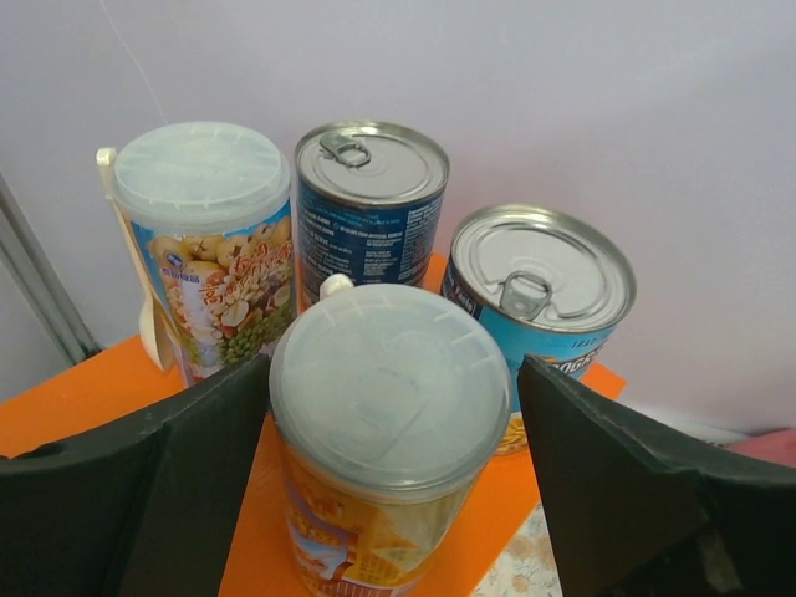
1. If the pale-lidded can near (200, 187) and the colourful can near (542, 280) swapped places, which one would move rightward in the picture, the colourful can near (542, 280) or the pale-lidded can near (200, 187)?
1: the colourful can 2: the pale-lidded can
2
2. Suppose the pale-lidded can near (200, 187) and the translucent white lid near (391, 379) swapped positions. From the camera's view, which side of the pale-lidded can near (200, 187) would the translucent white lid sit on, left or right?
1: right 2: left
2
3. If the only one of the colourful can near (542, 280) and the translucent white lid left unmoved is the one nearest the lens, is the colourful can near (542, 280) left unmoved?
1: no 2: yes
1
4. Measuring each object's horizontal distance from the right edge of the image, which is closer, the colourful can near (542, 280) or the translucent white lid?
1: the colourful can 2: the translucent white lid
1
